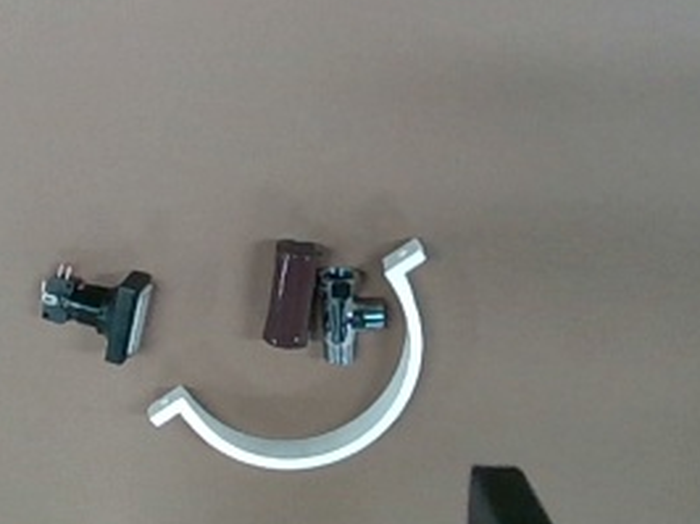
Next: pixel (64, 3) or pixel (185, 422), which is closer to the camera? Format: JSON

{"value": "pixel (64, 3)"}

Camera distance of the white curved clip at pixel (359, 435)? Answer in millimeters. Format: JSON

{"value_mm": 659}

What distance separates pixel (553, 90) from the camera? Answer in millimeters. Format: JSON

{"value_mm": 618}

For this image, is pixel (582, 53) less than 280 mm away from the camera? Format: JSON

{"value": false}

